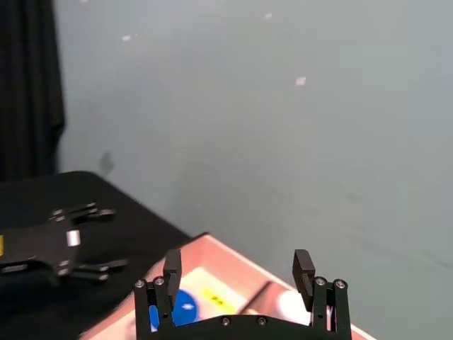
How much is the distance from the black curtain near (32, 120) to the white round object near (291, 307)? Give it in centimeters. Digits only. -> 87.4
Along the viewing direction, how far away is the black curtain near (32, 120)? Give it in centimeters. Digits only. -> 79.7
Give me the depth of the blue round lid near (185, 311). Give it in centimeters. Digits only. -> 26.5
